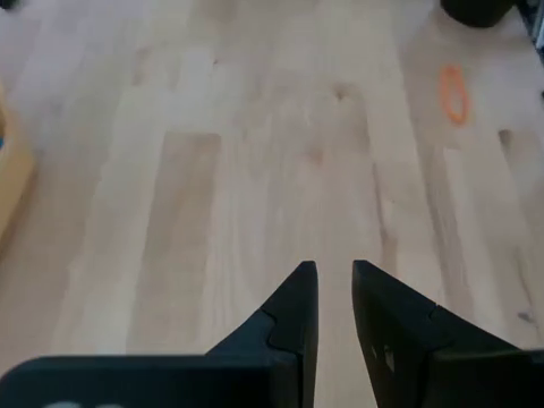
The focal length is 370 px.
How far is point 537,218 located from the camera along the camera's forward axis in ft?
1.036

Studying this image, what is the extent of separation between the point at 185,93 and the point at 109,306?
0.662 ft

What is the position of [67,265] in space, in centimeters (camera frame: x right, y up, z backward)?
(-14.5, -4.4, -27.1)

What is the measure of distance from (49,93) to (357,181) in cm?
28.8

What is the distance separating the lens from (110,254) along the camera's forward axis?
0.277 metres

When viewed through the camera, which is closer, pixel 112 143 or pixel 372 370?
pixel 372 370

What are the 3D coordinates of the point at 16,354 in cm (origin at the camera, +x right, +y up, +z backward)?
(-16.2, -9.6, -24.2)

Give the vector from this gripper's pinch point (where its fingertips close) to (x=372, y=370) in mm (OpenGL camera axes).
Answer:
(6, -20, 23)

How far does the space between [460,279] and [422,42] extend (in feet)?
0.933

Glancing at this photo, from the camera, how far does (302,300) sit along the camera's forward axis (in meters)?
0.077

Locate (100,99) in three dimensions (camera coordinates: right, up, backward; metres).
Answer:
(-0.155, 0.095, -0.345)

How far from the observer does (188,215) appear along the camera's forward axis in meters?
0.295

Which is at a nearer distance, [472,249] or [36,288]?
[36,288]

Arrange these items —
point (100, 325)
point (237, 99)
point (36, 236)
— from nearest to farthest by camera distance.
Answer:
1. point (100, 325)
2. point (36, 236)
3. point (237, 99)

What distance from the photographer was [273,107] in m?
0.354

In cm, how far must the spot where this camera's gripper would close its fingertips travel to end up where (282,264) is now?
17.5

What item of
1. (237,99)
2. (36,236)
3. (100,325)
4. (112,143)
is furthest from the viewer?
(237,99)

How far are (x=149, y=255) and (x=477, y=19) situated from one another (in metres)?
0.457

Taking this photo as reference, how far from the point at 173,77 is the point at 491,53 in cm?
36.5

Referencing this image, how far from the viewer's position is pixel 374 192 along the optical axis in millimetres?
317

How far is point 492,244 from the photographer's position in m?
0.300

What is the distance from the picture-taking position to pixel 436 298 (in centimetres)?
27.5

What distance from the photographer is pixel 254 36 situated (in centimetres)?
39.9

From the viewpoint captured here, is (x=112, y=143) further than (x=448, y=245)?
Yes

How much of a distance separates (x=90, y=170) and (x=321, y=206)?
0.191 m

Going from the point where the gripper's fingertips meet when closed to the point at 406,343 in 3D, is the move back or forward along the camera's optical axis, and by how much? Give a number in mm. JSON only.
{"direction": "back", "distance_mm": 44}

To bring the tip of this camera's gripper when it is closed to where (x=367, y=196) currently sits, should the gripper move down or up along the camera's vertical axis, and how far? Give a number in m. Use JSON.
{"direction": "up", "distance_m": 0.027}
